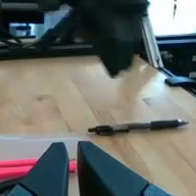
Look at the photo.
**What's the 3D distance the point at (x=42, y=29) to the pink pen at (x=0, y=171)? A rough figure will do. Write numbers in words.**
seventy-nine centimetres

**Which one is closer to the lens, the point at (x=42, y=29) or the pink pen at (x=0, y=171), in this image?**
the pink pen at (x=0, y=171)

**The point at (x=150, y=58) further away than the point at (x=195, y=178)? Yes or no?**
yes

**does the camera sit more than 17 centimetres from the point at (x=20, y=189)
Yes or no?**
no

